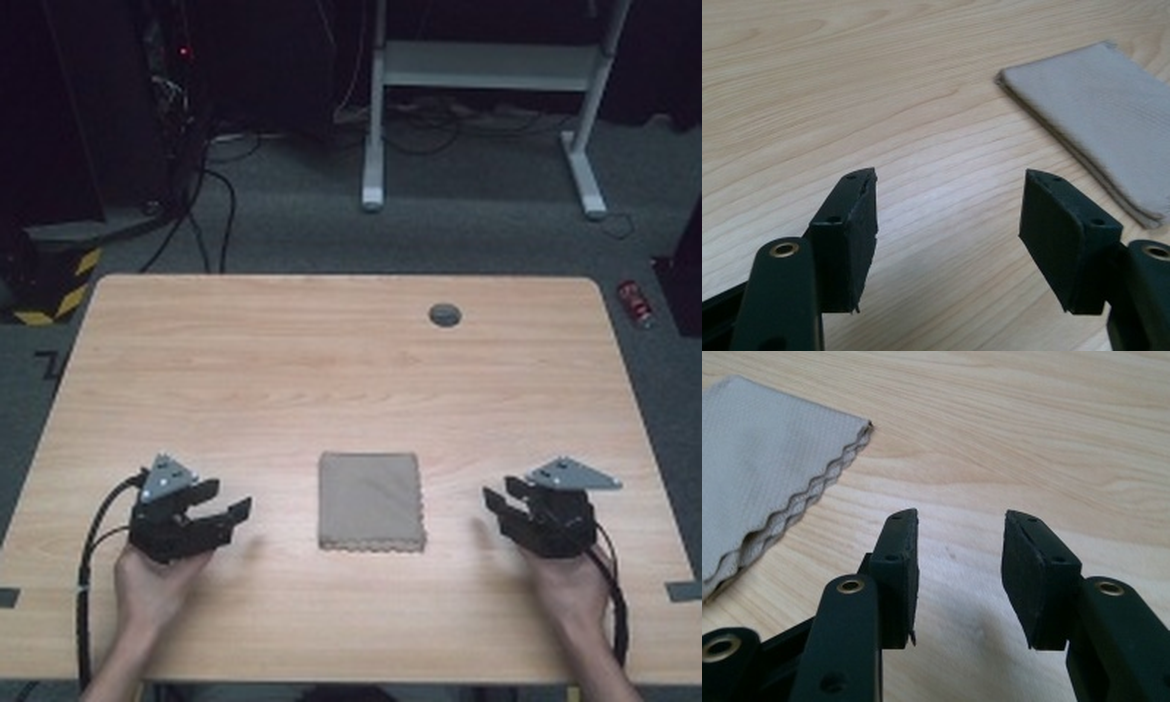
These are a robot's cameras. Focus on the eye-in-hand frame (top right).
Between pixel (882, 161) and the cloth at (1129, 139), the greater distance from the camera belongs to the cloth at (1129, 139).
Of pixel (746, 195) and pixel (1160, 68), the more remote from the camera is pixel (1160, 68).
Pixel (1029, 232) is at a depth of 3.7 in.
Measured from the camera, the closer of pixel (841, 44) and pixel (822, 240) is pixel (822, 240).
The depth of pixel (967, 208) is 5.8 in.
